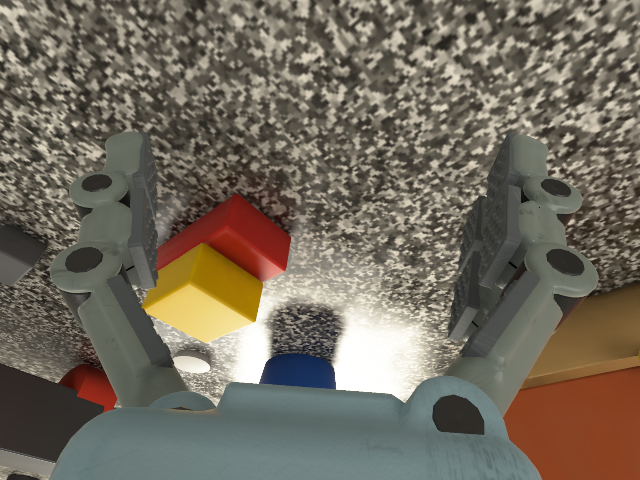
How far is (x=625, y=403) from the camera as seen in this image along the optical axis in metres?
0.25

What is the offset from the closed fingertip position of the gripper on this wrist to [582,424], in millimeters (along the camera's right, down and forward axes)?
(171, 145, 114)

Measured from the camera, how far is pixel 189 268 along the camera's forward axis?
220 mm

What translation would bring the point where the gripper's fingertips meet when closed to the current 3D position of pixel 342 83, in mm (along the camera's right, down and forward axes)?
(10, -49, 43)

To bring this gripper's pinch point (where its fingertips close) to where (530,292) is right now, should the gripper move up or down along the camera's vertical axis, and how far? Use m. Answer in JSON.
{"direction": "down", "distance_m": 0.036}

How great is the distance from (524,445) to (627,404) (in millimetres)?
70

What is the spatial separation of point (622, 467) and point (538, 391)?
0.06m

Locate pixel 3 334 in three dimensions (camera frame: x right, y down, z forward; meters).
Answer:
(-0.327, 0.098, 0.409)

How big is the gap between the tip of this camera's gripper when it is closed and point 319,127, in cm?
6.9

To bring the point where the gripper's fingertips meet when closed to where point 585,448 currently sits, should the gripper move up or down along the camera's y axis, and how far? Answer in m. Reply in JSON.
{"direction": "down", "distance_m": 0.159}

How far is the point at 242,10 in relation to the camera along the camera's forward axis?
166mm

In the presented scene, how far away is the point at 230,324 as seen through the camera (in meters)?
0.24

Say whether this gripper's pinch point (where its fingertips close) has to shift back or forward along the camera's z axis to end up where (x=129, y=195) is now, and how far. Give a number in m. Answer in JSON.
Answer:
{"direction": "back", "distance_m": 0.027}

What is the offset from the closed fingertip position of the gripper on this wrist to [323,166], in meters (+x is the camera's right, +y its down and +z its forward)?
(0.002, -0.016, 0.079)

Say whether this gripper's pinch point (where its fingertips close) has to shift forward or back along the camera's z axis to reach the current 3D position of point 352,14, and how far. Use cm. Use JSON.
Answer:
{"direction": "forward", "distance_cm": 2.1}

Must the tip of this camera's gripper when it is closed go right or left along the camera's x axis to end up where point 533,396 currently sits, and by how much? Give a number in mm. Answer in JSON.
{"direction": "right", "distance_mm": 150}

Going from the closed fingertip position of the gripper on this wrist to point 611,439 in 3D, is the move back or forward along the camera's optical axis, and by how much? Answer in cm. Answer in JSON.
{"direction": "forward", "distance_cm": 10.3}

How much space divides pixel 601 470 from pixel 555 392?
48 millimetres

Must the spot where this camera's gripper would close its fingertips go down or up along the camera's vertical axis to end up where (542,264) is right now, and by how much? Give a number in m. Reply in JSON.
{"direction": "down", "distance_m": 0.030}

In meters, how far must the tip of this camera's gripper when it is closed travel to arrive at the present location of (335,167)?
0.08
